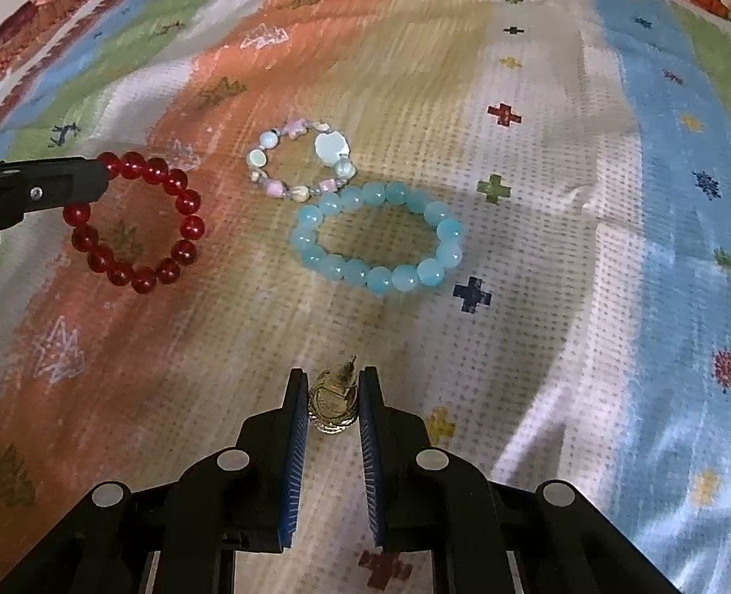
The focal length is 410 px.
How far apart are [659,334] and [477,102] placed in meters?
0.161

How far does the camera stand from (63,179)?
12.1 centimetres

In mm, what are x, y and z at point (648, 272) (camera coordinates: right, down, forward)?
(137, -11, 164)

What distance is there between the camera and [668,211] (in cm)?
17.5

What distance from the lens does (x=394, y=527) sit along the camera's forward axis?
0.219 ft

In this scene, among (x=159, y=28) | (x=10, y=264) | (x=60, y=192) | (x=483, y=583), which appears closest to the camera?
(x=483, y=583)

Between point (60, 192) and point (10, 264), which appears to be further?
point (10, 264)

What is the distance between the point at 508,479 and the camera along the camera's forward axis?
0.455 ft

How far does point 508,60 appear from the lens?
0.763 feet

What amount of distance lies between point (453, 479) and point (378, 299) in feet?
0.351

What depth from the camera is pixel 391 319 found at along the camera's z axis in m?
0.171

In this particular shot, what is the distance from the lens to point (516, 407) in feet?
0.489

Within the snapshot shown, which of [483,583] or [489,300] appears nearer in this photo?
[483,583]

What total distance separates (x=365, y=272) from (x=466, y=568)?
13.8cm

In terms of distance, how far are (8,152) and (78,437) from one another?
0.310 meters

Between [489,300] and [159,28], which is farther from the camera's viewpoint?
[159,28]

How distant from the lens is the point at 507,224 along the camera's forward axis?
0.593ft

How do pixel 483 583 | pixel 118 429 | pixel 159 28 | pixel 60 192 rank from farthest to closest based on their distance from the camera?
pixel 159 28 → pixel 118 429 → pixel 60 192 → pixel 483 583

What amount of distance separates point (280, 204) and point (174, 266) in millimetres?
62

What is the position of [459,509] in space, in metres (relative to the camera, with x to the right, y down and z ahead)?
(0.018, 0.039, 0.066)

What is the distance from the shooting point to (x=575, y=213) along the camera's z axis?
179 millimetres

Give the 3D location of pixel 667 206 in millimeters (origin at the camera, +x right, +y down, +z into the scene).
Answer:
(167, -47, 176)

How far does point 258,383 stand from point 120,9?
54.5 cm
